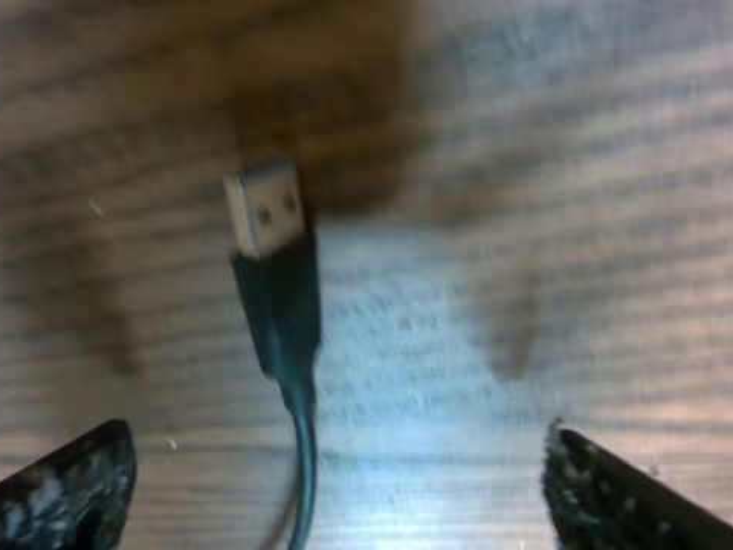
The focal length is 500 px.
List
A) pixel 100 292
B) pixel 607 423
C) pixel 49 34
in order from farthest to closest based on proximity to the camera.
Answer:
pixel 607 423 → pixel 100 292 → pixel 49 34

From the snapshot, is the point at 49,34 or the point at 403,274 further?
the point at 403,274

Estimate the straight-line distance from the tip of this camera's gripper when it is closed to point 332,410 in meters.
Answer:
0.016

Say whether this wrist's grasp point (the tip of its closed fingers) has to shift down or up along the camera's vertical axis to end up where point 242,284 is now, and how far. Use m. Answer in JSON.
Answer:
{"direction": "up", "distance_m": 0.032}

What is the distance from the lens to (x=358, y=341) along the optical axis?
0.102 meters

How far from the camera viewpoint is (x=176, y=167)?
8.4 centimetres

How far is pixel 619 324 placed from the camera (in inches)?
4.04

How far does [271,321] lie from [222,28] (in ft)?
0.155

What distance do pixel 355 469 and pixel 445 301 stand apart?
5.1cm

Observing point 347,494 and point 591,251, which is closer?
point 591,251

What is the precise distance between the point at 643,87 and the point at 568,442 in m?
0.061

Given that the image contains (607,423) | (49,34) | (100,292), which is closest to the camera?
(49,34)

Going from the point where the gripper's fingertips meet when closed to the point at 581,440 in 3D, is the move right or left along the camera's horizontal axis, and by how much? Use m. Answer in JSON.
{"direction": "right", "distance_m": 0.042}

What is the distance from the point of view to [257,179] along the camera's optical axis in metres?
0.077

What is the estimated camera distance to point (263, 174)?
0.079 meters

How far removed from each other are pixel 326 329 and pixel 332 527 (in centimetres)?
6.3

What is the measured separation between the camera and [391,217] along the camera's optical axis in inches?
3.53

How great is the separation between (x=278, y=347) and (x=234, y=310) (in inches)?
0.59

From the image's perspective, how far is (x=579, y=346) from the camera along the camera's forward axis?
105 millimetres

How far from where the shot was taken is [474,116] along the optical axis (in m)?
0.082

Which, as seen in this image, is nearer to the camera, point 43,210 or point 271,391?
point 43,210

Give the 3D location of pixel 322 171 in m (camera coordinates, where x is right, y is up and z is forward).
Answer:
(-0.008, 0.018, 0.085)

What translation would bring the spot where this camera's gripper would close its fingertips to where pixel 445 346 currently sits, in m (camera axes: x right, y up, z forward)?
(0.021, 0.019, 0.008)

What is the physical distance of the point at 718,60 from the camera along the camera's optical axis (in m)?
0.079

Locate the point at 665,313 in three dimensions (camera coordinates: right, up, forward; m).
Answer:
(0.060, -0.008, 0.102)

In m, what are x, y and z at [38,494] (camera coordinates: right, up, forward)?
(-0.044, -0.030, 0.065)

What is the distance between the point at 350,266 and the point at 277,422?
0.043 m
